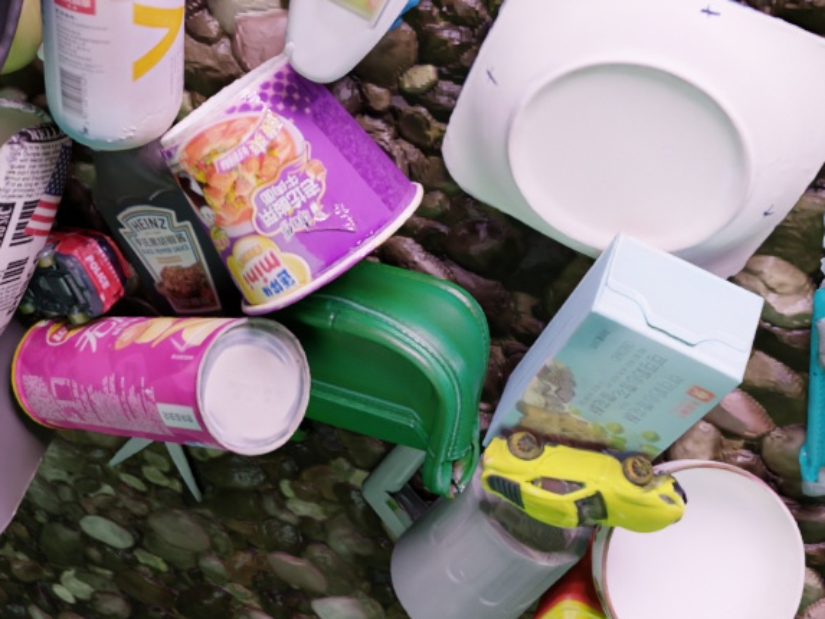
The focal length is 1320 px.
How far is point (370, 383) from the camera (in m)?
0.692
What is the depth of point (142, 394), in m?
0.707
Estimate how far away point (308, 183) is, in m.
0.613
